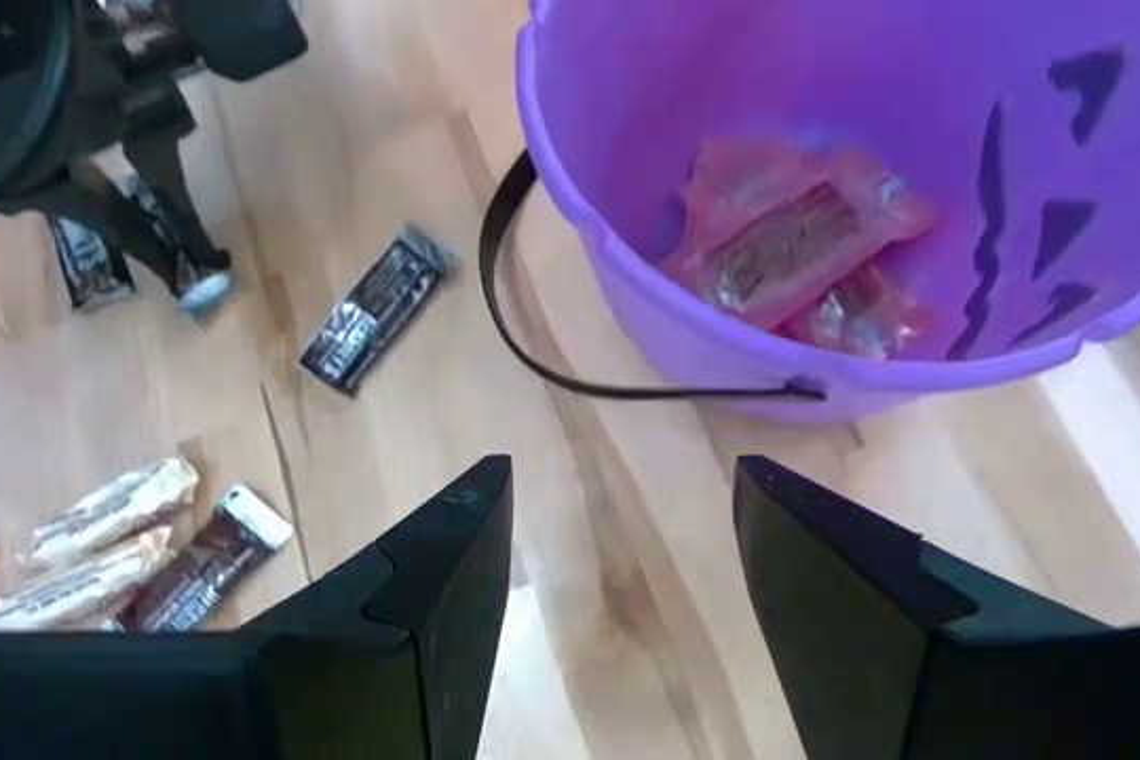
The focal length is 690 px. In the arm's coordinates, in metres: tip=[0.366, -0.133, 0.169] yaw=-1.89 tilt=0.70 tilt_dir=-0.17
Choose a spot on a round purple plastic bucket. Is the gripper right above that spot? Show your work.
Round purple plastic bucket: at (1050, 112)
Going straight down, the gripper lands at: (659, 564)
Gap right in the image ~ 0.133 m
Gap up in the image ~ 0.135 m
Image right, in the arm's axes = (cos(yaw), sin(yaw)) = (cos(-1.89), sin(-1.89)) = (-0.314, -0.949)
Image up, in the arm's axes = (-sin(yaw), cos(yaw)) = (0.949, -0.314)
Move = gap right * image right + gap up * image up = 0.133 * (-0.314, -0.949) + 0.135 * (0.949, -0.314) = (0.086, -0.169) m
Target = tip + move = (0.366, -0.133) + (0.086, -0.169) = (0.452, -0.302) m
Distance to move = sqrt(0.086**2 + (-0.169)**2) = 0.190 m
Lined up (within 0.02 m)? 0.190 >= 0.02, so no
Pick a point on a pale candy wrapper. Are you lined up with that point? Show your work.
Pale candy wrapper: at (129, 503)
Going straight down, the gripper lands at: (659, 564)
Gap right in the image ~ -0.218 m
Gap up in the image ~ 0.024 m
Image right, in the arm's axes = (cos(yaw), sin(yaw)) = (cos(-1.89), sin(-1.89)) = (-0.314, -0.949)
Image up, in the arm's axes = (-sin(yaw), cos(yaw)) = (0.949, -0.314)
Move = gap right * image right + gap up * image up = -0.218 * (-0.314, -0.949) + 0.024 * (0.949, -0.314) = (0.091, 0.199) m
Target = tip + move = (0.366, -0.133) + (0.091, 0.199) = (0.457, 0.066) m
Distance to move = sqrt(0.091**2 + 0.199**2) = 0.219 m
Lined up (within 0.02 m)? 0.219 >= 0.02, so no
